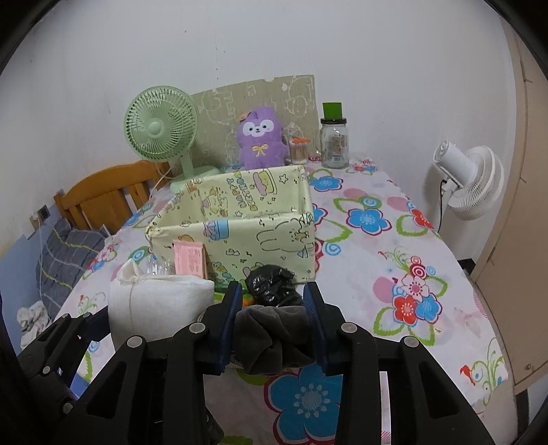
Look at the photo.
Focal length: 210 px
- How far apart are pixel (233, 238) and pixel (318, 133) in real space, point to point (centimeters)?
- 57.3cm
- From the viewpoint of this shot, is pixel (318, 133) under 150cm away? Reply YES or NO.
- YES
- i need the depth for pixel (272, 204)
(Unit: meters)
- 0.349m
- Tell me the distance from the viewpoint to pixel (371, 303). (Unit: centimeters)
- 21.6cm
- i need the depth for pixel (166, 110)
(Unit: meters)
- 0.407m
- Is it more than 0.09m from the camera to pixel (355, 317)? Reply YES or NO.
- YES
